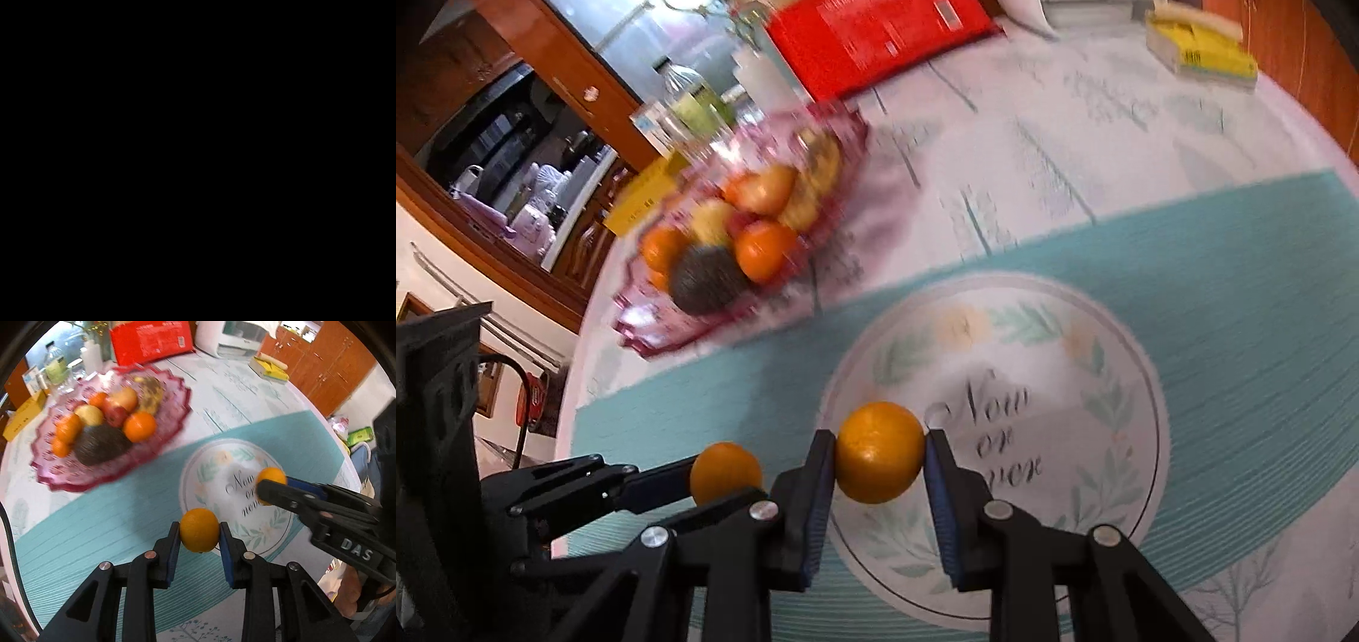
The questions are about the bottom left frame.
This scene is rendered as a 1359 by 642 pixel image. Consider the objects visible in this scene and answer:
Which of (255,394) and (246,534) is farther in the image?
(255,394)

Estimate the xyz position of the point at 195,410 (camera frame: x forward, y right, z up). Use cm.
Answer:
(27.4, -0.3, 15.5)

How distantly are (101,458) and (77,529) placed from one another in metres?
0.11

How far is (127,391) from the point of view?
0.19 metres

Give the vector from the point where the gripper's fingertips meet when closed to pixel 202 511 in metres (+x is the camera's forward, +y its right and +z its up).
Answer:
(-0.017, 0.005, 0.018)

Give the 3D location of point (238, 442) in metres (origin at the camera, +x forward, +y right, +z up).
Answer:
(0.262, 0.077, 0.084)

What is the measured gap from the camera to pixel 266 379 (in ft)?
1.33

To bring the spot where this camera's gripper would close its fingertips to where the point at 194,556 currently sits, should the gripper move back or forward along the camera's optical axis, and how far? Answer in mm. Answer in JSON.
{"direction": "forward", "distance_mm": 53}

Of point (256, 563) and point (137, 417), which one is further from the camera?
point (137, 417)

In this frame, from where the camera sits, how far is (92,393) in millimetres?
209

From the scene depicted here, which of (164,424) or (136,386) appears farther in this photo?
(136,386)

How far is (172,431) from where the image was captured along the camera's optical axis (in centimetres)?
16.0

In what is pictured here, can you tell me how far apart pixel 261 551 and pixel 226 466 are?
145 mm

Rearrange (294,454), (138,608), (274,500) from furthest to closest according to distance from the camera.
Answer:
(294,454) → (274,500) → (138,608)

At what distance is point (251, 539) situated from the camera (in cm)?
20.3

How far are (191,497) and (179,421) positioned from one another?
10.3cm

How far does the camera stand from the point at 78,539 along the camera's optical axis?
0.16m

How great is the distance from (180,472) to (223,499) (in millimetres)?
75

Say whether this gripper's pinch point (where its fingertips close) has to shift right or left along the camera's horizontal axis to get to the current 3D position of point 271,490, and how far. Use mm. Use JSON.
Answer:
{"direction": "right", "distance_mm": 56}

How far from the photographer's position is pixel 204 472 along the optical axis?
0.748 ft

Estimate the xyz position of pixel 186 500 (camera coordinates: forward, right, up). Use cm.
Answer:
(20.8, -1.4, -1.7)

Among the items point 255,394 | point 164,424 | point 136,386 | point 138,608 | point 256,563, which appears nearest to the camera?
point 138,608

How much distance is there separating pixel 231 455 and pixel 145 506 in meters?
0.16

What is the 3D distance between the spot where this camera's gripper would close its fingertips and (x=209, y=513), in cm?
2.5

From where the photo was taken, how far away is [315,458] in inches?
11.83

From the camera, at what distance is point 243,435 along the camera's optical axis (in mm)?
270

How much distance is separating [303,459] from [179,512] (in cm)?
29.8
